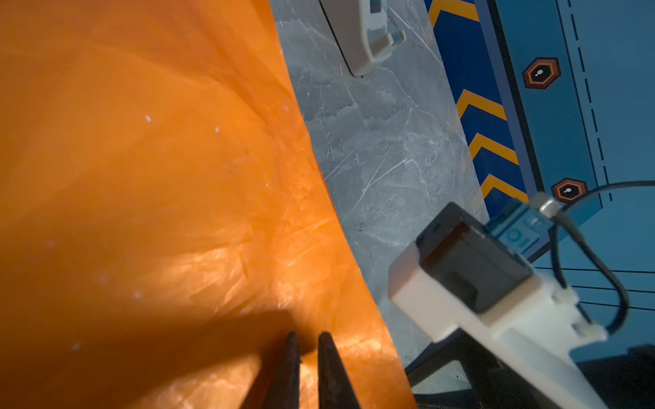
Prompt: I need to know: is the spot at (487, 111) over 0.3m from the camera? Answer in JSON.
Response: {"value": true}

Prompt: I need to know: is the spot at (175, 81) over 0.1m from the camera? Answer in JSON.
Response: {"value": false}

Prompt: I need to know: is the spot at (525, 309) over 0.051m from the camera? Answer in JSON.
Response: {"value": true}

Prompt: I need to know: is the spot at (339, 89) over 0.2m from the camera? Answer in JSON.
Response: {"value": true}

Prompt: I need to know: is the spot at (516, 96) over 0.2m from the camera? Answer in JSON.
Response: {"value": true}

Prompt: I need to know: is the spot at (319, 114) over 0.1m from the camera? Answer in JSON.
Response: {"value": true}

